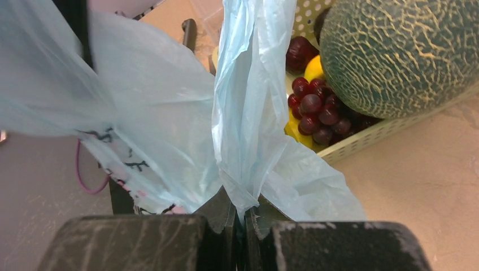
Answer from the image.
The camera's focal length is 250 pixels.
Question: If the wrist camera rolled 180 degrees about its lens axis, on which side of the melon would the red fruit seen at <328, 114> appear, left or right?
Answer: Right.

Question: Which way in the image should the melon be dragged so it ends up nearer the red fruit seen at <328, 114>, left or right?
Answer: Left.

